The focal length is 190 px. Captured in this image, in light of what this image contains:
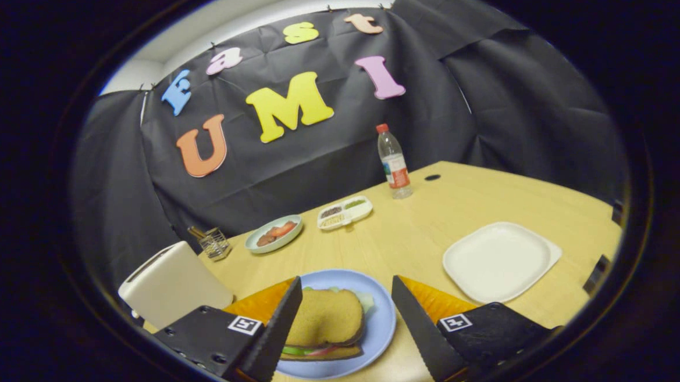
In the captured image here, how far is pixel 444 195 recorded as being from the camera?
425 millimetres

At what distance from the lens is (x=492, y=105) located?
56.1cm

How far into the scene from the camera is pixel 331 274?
0.851 feet

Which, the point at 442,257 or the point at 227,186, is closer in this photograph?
the point at 442,257

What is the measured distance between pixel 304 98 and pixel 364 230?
28.98 inches

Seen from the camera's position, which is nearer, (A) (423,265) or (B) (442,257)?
(B) (442,257)

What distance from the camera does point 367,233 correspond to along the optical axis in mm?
401

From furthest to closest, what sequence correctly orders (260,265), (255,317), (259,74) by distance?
(259,74), (260,265), (255,317)

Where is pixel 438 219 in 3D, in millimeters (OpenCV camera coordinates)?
(198, 66, 338)

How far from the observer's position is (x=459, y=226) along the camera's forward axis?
0.28 m

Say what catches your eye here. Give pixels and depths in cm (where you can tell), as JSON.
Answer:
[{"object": "white toaster", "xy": [171, 283]}, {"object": "water bottle", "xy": [394, 161]}, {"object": "wooden table", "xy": [416, 234], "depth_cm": 32.5}, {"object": "leafy greens", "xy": [365, 299], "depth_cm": 17.8}, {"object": "white square tray", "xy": [500, 261], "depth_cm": 15.2}, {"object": "clear holder", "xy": [213, 242]}]

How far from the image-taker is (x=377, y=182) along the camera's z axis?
34.47 inches

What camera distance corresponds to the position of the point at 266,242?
1.700 ft

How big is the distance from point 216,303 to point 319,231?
0.35 meters

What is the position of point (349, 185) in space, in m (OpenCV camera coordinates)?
(0.045, -0.029, 0.867)

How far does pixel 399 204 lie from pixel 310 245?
10.28 inches

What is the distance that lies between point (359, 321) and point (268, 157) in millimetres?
822

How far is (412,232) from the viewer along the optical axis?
1.100 ft
